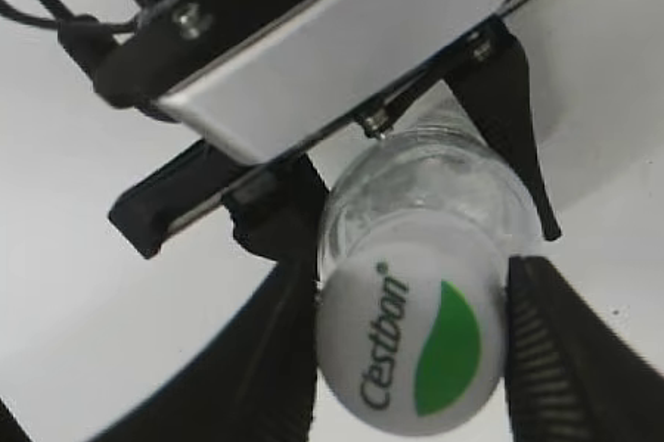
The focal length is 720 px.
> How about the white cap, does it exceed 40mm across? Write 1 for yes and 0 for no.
0
